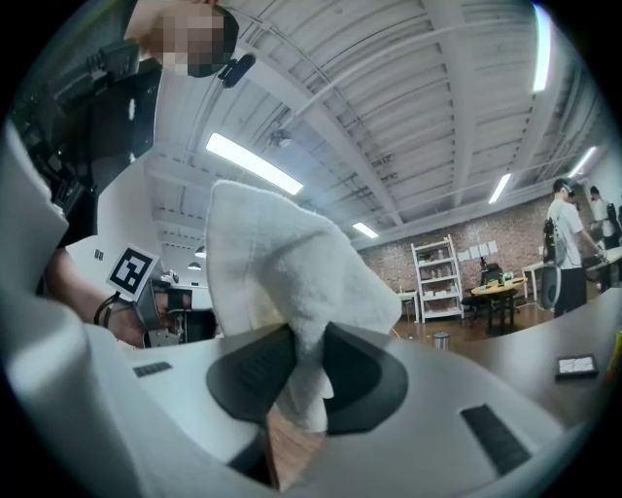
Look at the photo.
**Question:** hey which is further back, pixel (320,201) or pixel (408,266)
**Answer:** Pixel (408,266).

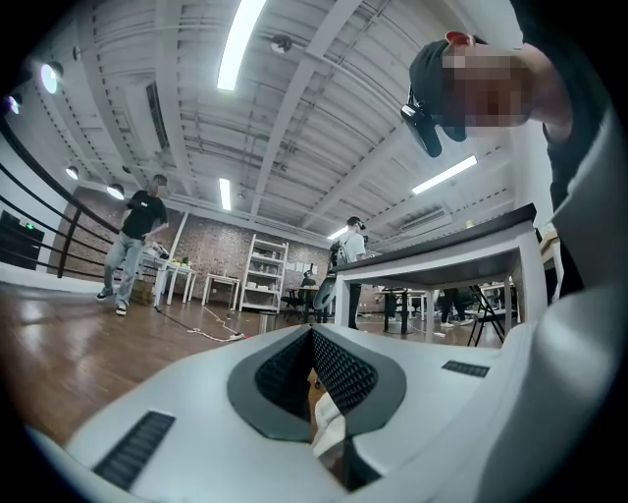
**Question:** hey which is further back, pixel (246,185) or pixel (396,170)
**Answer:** Pixel (246,185).

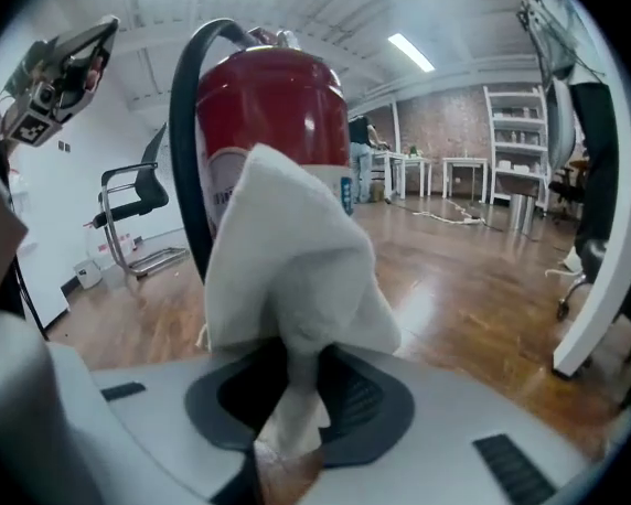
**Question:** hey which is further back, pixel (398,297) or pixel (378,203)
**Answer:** Pixel (378,203).

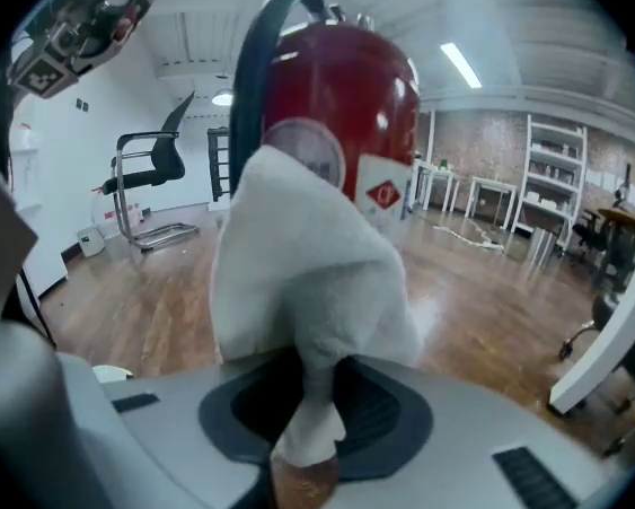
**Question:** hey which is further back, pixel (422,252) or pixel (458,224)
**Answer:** Pixel (458,224).

